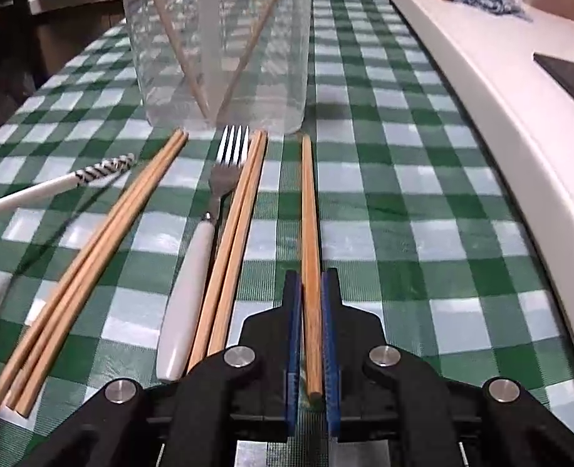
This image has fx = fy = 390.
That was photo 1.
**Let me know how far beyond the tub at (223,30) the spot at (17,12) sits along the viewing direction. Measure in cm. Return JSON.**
{"value_cm": 36.2}

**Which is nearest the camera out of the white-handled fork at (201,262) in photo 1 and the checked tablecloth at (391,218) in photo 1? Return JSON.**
{"value": "white-handled fork"}

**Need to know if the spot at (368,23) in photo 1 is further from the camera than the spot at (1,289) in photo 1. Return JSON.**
{"value": true}

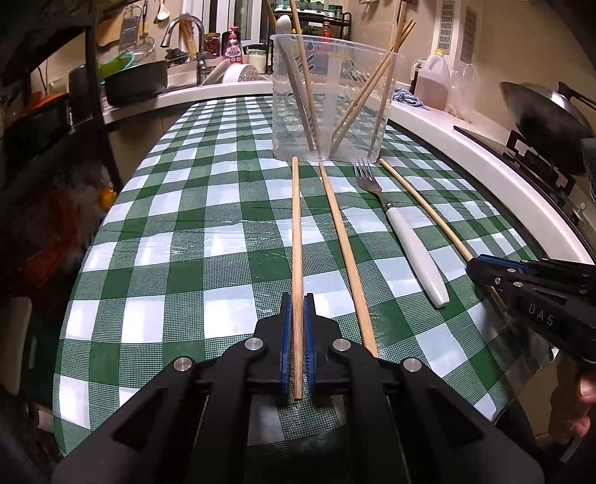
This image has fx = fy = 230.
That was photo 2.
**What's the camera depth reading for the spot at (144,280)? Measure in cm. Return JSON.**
{"value_cm": 13.1}

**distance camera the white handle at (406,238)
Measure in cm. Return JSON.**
{"value_cm": 16.8}

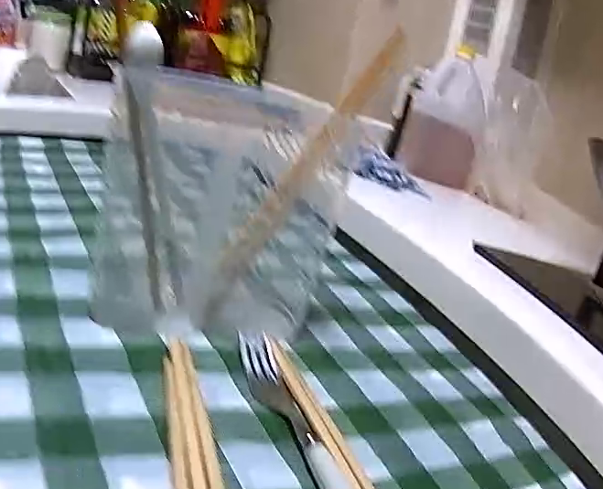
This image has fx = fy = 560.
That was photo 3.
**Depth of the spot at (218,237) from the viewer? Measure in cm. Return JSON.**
{"value_cm": 32.9}

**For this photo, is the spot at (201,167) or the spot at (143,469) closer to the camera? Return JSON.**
{"value": "spot at (143,469)"}

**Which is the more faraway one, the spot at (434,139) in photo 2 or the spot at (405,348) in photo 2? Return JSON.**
{"value": "spot at (434,139) in photo 2"}

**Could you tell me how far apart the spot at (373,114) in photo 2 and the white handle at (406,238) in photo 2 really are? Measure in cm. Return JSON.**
{"value_cm": 17.0}

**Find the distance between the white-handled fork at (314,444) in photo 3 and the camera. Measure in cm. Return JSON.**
{"value_cm": 26.9}

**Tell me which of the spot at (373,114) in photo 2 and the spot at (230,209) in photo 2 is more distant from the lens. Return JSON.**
{"value": "spot at (373,114) in photo 2"}

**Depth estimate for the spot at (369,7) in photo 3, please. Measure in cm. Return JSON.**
{"value_cm": 97.7}

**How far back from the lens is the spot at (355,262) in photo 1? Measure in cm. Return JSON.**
{"value_cm": 21.9}

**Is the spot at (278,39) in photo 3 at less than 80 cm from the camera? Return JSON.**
{"value": false}

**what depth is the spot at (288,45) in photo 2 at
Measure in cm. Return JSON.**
{"value_cm": 16.7}

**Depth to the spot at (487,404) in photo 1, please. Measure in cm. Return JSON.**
{"value_cm": 6.5}

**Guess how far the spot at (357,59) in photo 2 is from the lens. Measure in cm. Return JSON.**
{"value_cm": 18.4}

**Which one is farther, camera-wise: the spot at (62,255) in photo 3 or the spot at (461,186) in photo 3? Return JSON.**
{"value": "spot at (461,186) in photo 3"}

